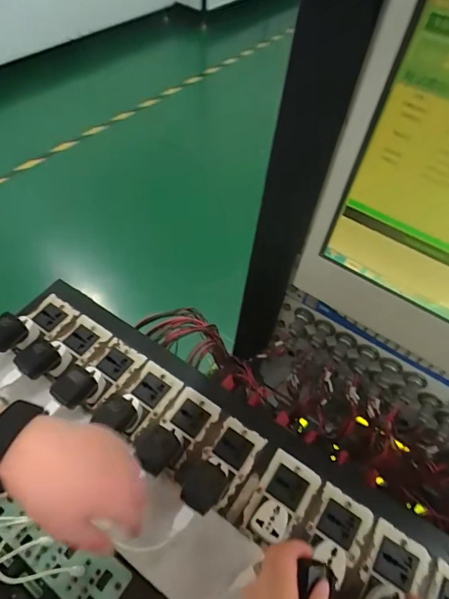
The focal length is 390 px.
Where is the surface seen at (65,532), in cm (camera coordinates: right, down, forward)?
(-12.1, 17.7, 29.9)

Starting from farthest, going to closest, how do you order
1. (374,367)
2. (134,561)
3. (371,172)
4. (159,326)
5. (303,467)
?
(159,326), (374,367), (303,467), (134,561), (371,172)

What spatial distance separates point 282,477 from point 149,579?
186 mm

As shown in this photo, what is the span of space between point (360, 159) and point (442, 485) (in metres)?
0.496

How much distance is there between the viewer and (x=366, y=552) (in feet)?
1.477

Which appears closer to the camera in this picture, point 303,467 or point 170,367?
point 303,467

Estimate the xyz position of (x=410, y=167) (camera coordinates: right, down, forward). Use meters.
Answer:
(0.143, -0.101, 0.300)

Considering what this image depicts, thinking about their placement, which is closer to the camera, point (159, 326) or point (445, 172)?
point (445, 172)

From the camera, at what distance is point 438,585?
426 mm

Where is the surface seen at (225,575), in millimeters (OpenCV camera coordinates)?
(1, 301, 428)

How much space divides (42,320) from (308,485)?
462 millimetres

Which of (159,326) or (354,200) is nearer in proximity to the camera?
(354,200)

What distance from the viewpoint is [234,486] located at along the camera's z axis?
48.8 cm

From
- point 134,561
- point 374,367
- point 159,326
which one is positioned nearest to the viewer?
point 134,561

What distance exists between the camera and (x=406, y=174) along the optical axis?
305mm

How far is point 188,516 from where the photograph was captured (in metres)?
0.423

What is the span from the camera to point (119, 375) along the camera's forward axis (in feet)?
1.869

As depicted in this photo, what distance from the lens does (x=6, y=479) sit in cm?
28.0

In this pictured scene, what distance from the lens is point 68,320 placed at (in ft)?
2.037

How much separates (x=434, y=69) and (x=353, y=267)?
0.181 metres

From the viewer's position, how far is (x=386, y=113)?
0.288 meters

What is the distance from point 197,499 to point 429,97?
0.429 metres

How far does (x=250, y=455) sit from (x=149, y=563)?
6.49 inches
